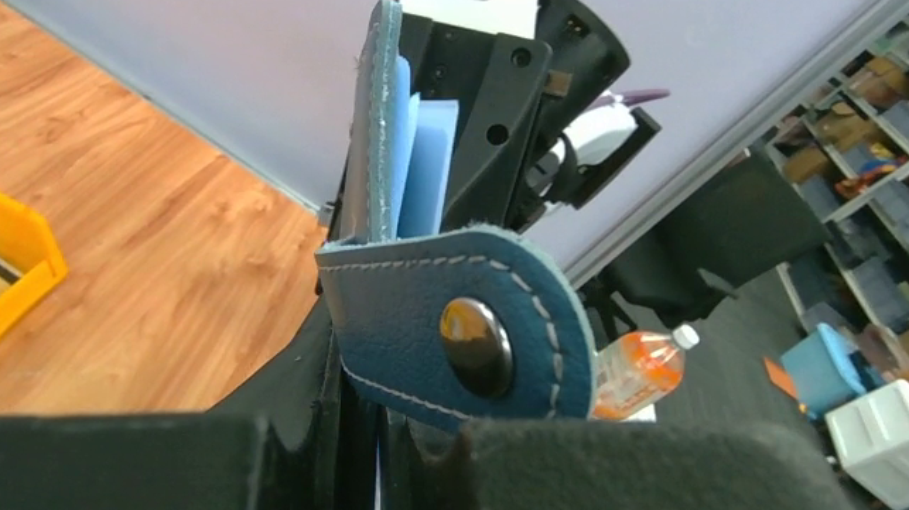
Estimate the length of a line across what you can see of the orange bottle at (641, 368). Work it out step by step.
Real size: about 10.3 cm
Edges: (622, 336), (659, 399)
Apparent size = sqrt((659 - 622)^2 + (399 - 336)^2) = 73 px
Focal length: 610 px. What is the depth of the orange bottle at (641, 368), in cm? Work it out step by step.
Distance from the camera = focal length * real size / apparent size = 610 * 10.3 / 73 = 86.1 cm
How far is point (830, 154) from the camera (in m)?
5.264
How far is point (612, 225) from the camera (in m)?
0.904
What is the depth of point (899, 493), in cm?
310.3
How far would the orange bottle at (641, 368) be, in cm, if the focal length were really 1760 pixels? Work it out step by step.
Distance from the camera = focal length * real size / apparent size = 1760 * 10.3 / 73 = 248.3 cm
